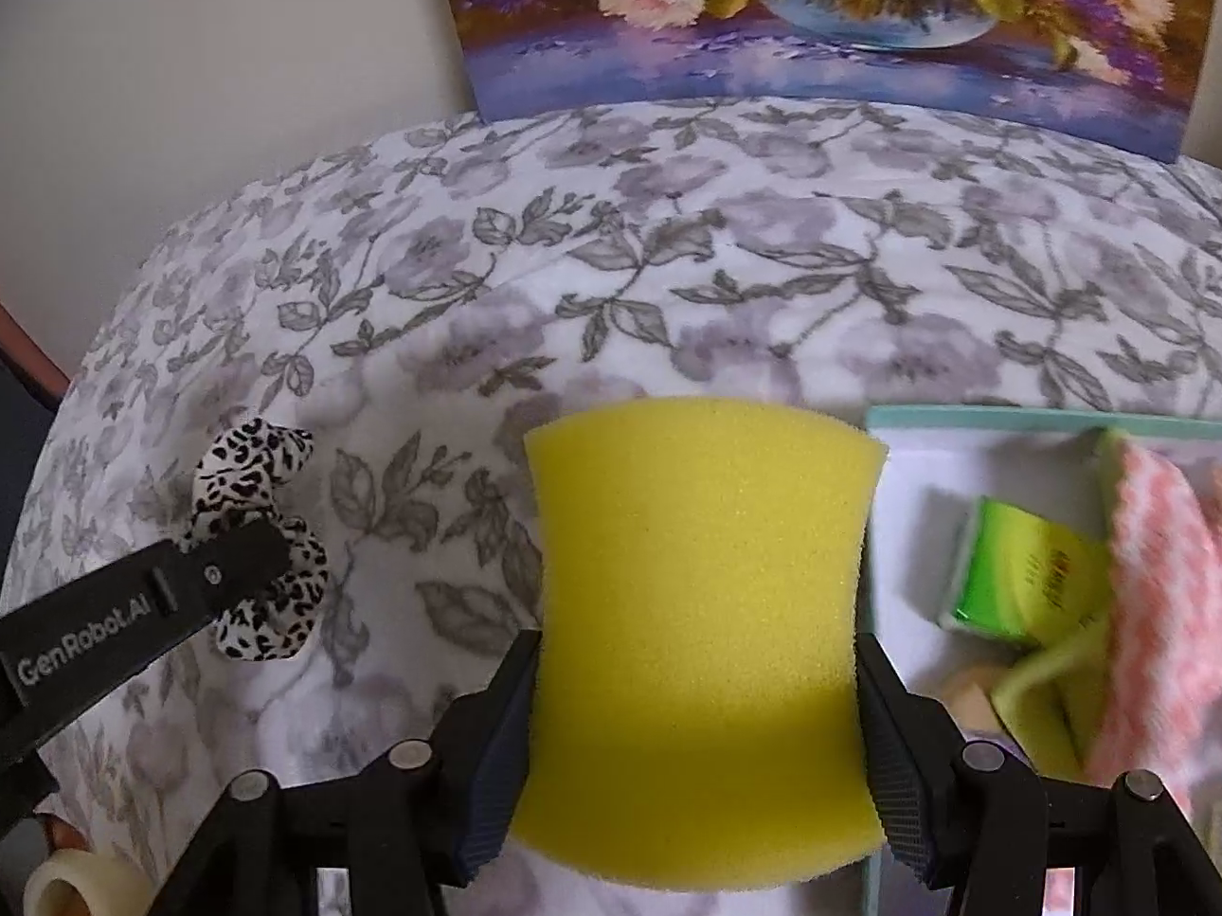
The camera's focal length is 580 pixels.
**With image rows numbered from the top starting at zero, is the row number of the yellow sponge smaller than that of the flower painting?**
No

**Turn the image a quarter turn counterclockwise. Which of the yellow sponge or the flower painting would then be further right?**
The yellow sponge

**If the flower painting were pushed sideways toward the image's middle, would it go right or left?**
Left

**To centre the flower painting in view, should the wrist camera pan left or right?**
Right

